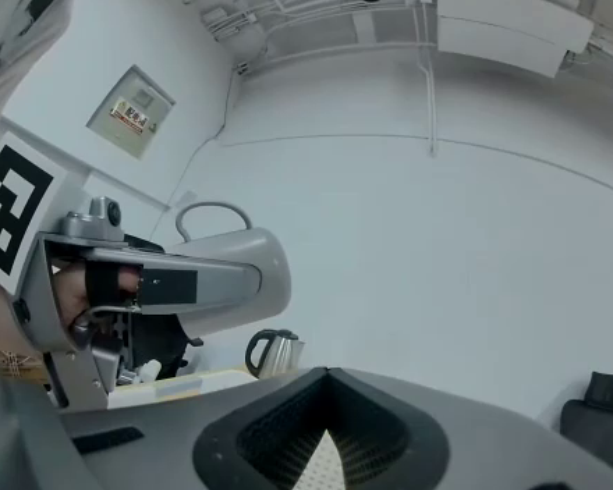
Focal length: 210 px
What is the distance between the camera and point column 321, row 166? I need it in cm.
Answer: 127.2 cm.
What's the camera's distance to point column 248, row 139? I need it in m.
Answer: 1.654 m.
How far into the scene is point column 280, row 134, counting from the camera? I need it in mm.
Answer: 1522 mm.
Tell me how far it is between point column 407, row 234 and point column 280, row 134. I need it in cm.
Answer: 118.8 cm.
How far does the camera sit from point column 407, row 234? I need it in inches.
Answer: 37.1 in.
